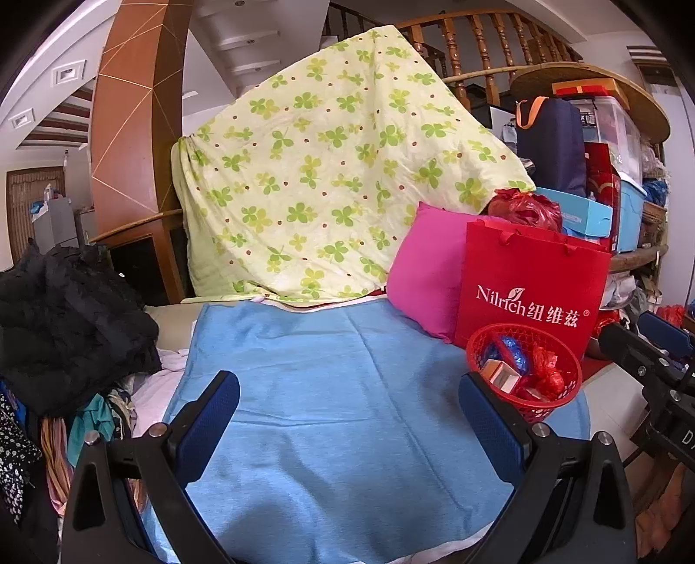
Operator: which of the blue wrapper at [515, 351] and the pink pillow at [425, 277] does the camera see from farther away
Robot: I think the pink pillow.
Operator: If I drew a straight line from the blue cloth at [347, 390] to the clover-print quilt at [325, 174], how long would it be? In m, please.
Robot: Estimated: 0.921 m.
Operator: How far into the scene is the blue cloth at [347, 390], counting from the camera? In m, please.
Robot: Depth: 0.562 m.
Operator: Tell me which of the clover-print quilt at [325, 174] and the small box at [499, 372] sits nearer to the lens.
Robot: Closer: the small box
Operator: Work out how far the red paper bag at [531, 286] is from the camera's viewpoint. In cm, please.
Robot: Around 44.8 cm.
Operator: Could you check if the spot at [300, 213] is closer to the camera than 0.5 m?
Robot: nope
